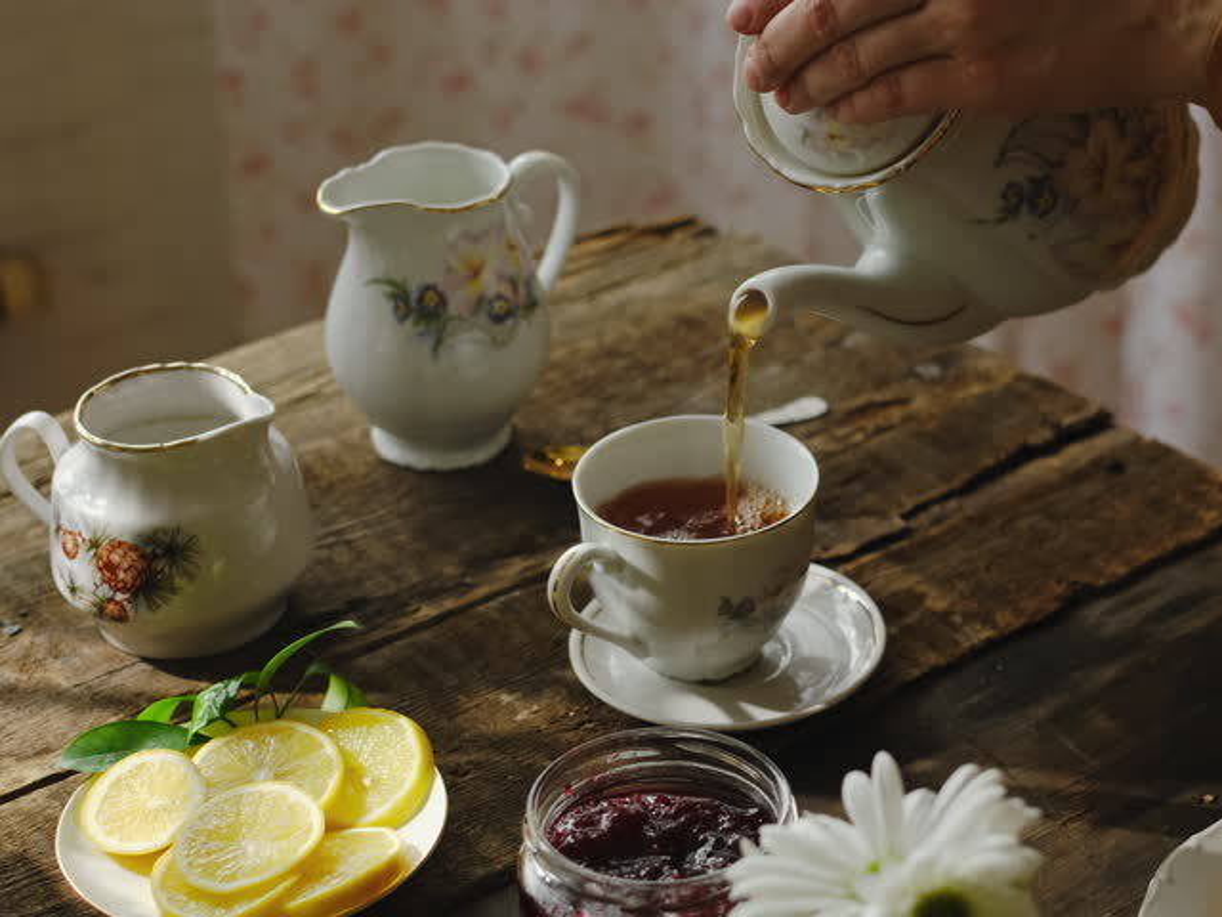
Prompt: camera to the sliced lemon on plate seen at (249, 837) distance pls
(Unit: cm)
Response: 96 cm

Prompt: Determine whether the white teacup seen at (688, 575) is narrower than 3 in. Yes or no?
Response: no

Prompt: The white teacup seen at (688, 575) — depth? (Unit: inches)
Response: 41 in

